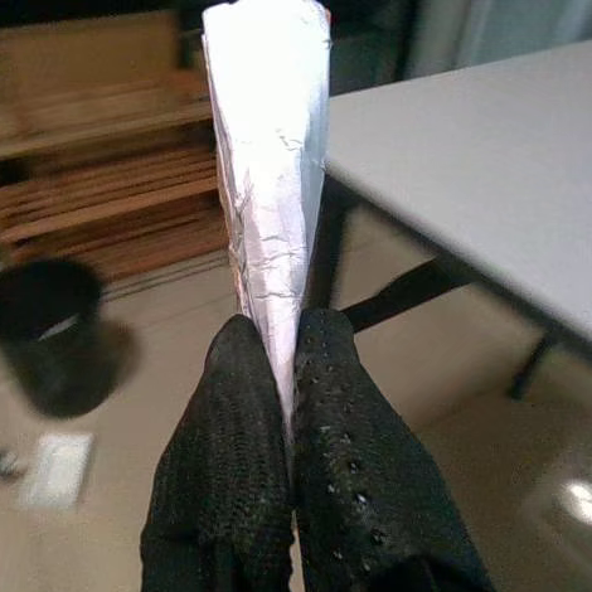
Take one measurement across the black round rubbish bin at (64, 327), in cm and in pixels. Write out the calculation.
Physical size ≈ 18.1 cm
Endpoints: (10, 363), (97, 307)
Size in pixels = sqrt((97 - 10)^2 + (363 - 307)^2) = 103 px
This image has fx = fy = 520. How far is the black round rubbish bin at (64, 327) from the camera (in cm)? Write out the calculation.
Distance = focal length * physical size / size in pixels = 520 * 18.1 / 103 = 91.4 cm
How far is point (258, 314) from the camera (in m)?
0.08
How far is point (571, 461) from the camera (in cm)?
94.1
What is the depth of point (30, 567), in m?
0.84
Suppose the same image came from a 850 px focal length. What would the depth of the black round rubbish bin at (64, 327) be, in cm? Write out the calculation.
Distance = focal length * physical size / size in pixels = 850 * 18.1 / 103 = 149.4 cm
